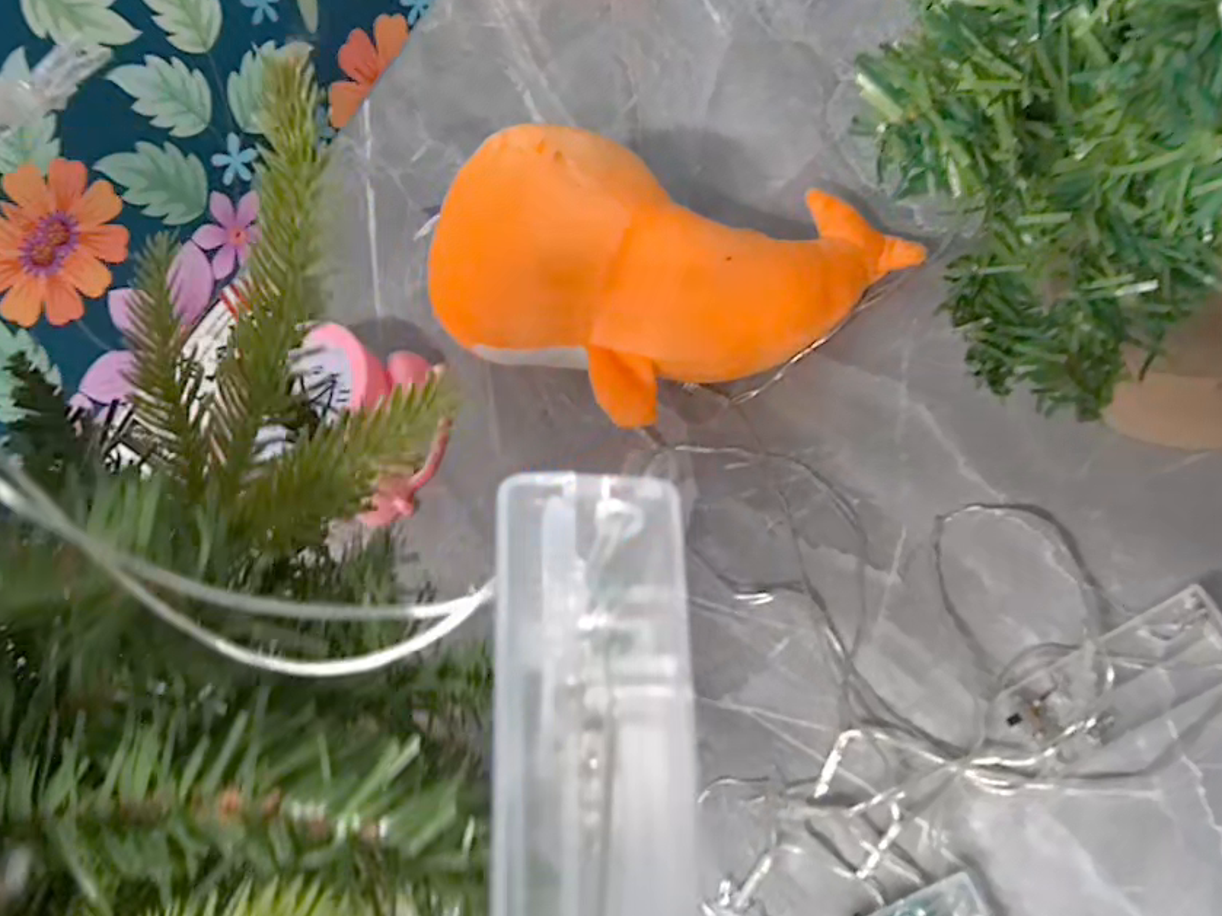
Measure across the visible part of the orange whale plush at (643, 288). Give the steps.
Real span ≈ 18.9 cm
Edges: (432, 235), (826, 334)
Apparent span = sqrt((826 - 432)^2 + (334 - 235)^2) = 406 px
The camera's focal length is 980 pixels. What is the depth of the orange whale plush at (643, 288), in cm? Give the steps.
Depth = focal length * real span / apparent span = 980 * 18.9 / 406 = 45.6 cm
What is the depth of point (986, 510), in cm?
40.2
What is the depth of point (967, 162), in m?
0.259
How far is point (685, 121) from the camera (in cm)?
56.3
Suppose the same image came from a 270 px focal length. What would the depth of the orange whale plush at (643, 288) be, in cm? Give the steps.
Depth = focal length * real span / apparent span = 270 * 18.9 / 406 = 12.6 cm
